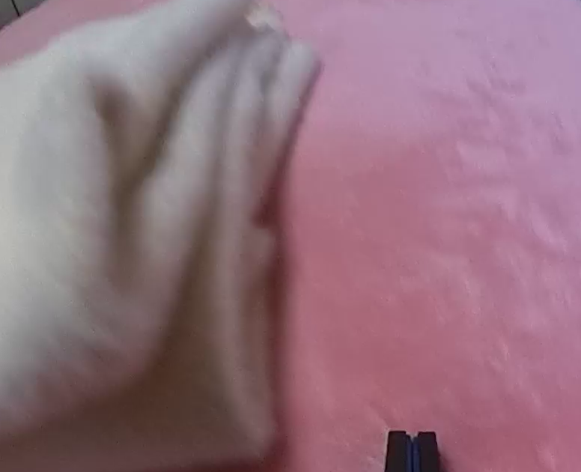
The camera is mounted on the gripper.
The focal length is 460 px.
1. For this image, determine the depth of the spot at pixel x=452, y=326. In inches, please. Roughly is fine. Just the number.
5
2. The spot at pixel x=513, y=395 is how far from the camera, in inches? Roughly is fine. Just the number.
4
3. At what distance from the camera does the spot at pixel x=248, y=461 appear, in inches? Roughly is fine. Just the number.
4
